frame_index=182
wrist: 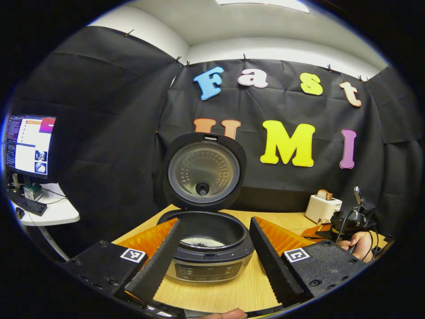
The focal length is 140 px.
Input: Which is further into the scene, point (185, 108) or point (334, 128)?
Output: point (185, 108)
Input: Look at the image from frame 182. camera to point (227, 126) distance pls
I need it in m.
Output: 0.892
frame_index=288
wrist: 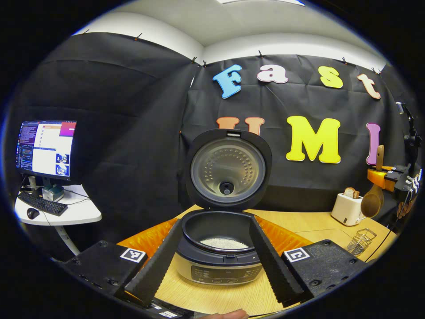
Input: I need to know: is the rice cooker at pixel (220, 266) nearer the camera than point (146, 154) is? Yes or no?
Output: Yes.
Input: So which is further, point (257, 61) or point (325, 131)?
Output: point (257, 61)
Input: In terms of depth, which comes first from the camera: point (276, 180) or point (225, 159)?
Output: point (225, 159)
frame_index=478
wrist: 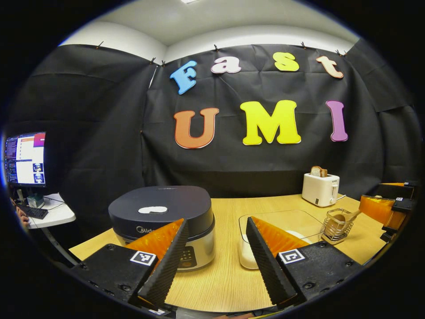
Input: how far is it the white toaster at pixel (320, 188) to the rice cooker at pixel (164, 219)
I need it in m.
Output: 0.652
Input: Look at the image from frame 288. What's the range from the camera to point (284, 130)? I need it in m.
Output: 0.746
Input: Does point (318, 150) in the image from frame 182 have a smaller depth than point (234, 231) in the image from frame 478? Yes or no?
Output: No.
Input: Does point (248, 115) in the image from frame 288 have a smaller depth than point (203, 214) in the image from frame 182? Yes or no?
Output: No.
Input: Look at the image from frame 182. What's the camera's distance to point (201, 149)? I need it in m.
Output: 0.366
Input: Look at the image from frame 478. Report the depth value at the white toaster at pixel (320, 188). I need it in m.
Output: 0.500
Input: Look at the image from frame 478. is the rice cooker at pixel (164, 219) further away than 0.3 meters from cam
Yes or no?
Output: No.
